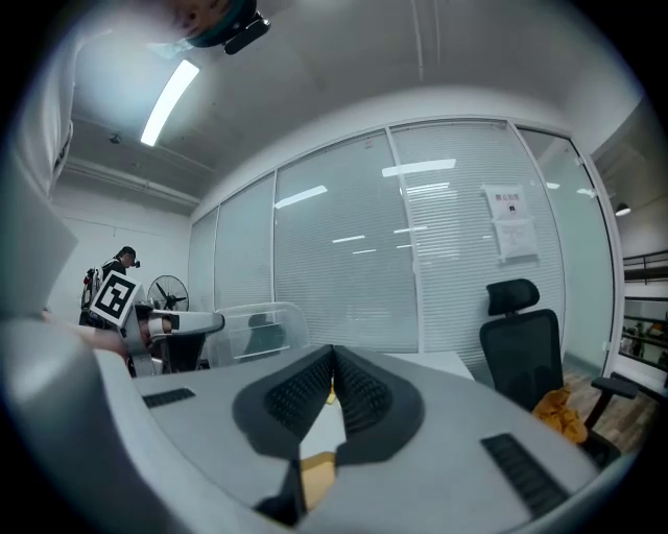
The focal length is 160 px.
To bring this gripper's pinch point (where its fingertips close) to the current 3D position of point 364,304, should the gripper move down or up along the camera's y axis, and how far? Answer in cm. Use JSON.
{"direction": "down", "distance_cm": 18.4}

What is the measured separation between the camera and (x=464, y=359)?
0.69 metres

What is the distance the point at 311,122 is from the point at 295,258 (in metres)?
1.52

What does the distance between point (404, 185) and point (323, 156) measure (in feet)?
2.50

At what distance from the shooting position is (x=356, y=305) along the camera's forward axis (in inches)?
38.80

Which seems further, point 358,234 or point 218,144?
point 218,144

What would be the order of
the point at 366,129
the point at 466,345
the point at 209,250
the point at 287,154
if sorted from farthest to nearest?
the point at 209,250
the point at 287,154
the point at 366,129
the point at 466,345

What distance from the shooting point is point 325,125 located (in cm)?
127.9

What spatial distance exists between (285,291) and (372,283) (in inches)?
26.95

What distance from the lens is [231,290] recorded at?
5.018 feet

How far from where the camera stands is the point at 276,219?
134.2 centimetres

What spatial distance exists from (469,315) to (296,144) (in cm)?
205.9

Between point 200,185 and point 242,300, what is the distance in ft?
9.36

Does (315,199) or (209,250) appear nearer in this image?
(315,199)

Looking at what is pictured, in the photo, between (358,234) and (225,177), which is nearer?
(358,234)

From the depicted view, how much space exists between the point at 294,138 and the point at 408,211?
1.49 metres

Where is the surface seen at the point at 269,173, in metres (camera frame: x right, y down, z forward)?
(-0.701, -0.984, 1.458)

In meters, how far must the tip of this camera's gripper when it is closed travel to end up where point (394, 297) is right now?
0.88

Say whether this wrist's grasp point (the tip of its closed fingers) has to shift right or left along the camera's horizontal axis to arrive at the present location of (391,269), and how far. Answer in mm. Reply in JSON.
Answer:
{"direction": "right", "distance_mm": 344}

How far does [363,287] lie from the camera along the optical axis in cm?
98.0

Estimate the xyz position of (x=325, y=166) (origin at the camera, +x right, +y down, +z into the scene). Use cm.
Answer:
(-9.2, -84.5, 119.8)

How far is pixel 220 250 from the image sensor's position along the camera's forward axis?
169.2 cm

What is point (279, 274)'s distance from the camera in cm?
126.0

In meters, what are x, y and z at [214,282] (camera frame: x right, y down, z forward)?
(-1.536, 0.199, 1.702)

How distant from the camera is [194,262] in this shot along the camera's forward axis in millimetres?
2053

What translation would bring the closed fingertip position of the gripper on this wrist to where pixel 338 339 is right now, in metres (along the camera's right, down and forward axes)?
(0.025, 0.441, 0.902)

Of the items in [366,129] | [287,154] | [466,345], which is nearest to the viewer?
[466,345]
